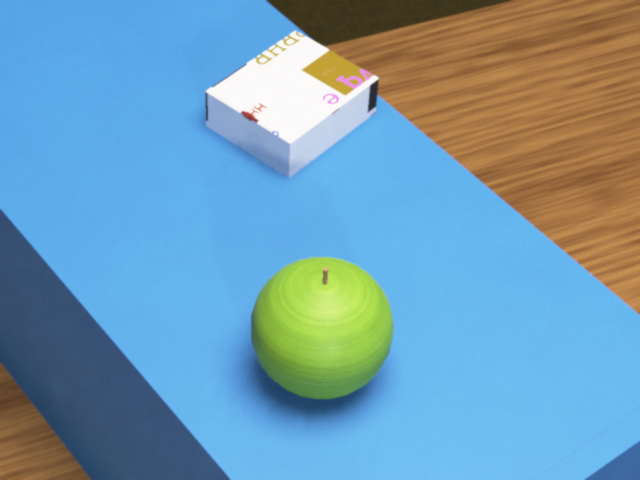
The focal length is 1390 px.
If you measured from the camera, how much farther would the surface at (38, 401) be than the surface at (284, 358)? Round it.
~25 cm

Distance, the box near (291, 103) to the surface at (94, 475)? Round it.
~27 cm

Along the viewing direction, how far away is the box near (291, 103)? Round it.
~84 cm

